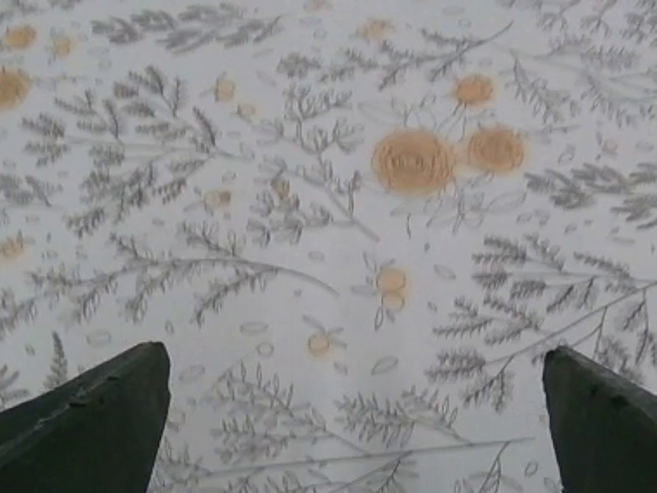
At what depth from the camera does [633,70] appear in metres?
0.350

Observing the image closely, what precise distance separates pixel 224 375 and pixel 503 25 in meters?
0.241

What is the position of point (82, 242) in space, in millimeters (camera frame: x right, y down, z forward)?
(-114, -2, 318)

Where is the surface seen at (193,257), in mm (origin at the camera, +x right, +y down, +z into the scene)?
(-61, 5, 310)

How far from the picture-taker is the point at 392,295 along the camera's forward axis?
0.294m

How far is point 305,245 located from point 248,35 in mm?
138

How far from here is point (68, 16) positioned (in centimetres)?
39.4

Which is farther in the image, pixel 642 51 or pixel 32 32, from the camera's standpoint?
pixel 32 32

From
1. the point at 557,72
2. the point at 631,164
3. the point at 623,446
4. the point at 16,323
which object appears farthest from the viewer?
the point at 557,72

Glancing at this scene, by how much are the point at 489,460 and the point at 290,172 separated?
161 mm

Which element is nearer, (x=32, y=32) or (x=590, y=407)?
(x=590, y=407)

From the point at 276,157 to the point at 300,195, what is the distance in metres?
0.026

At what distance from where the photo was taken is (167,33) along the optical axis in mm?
382

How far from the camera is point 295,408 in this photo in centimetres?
27.2

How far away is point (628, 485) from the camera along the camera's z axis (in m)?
0.099

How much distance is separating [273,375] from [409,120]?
0.147 m

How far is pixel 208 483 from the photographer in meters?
0.260

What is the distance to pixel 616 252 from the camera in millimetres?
298

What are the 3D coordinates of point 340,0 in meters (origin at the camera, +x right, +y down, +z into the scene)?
(0.007, -0.138, 0.387)

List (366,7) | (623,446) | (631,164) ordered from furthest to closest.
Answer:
(366,7)
(631,164)
(623,446)

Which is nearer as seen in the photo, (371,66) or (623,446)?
(623,446)

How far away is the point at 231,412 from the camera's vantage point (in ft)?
0.897

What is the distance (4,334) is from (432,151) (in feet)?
0.695
